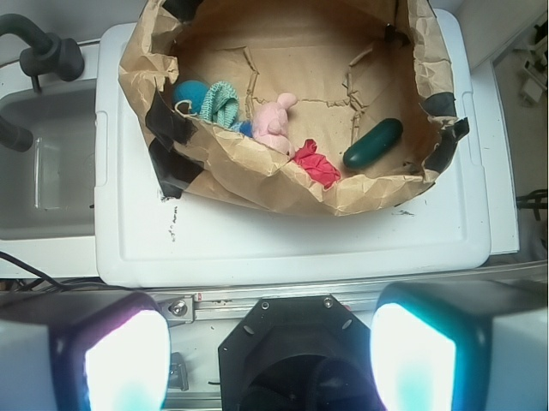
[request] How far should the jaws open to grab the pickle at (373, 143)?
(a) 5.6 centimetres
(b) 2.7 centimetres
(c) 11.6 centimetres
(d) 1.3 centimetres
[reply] (b)
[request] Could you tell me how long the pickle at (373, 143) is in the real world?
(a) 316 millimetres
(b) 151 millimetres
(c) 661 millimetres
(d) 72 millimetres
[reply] (d)
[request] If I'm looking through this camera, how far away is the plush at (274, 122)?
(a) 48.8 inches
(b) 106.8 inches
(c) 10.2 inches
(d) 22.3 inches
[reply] (c)
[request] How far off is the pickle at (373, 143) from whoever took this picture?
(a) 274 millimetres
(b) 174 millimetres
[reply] (a)
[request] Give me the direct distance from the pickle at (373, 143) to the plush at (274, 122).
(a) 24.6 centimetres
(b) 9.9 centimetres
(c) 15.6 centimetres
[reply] (b)
